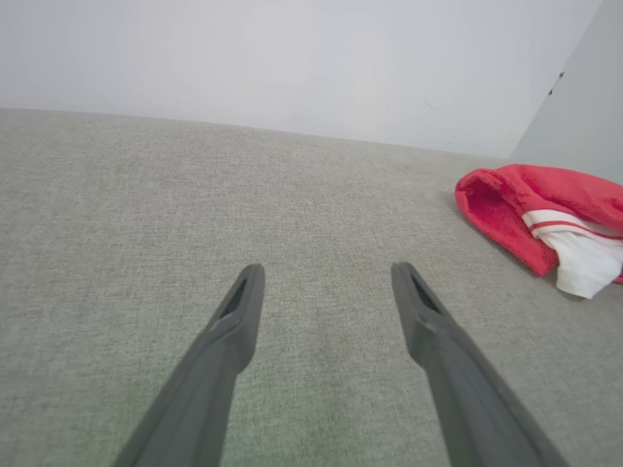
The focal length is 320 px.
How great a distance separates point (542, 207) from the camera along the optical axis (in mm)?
232

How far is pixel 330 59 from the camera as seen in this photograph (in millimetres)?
497

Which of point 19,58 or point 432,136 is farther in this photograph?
point 432,136

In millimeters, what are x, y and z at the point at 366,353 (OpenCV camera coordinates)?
(28, 61, 162)

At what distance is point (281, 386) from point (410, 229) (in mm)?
153

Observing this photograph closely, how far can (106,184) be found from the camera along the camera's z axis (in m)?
0.231

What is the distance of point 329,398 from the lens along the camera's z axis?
145 mm

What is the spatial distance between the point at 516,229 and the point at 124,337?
0.875 ft

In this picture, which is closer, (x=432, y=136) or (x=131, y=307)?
(x=131, y=307)

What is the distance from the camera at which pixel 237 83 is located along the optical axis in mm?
493

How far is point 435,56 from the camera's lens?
1.734 ft

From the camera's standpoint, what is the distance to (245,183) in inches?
10.18

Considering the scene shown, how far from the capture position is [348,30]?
474mm

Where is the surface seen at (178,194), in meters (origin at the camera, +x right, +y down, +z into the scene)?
(-0.096, -0.028, 0.235)

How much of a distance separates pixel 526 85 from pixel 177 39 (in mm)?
642

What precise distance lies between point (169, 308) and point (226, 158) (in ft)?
0.536

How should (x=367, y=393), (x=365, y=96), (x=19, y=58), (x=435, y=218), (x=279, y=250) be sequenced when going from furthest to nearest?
1. (x=365, y=96)
2. (x=19, y=58)
3. (x=435, y=218)
4. (x=279, y=250)
5. (x=367, y=393)

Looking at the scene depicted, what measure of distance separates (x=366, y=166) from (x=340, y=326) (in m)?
0.197

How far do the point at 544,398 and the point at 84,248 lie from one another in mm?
265

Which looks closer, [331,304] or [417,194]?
[331,304]

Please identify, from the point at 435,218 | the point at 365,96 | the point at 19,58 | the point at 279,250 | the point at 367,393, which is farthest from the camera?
the point at 365,96

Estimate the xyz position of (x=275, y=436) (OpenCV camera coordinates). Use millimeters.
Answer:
(-15, 82, 131)

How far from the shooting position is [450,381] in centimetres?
6.5
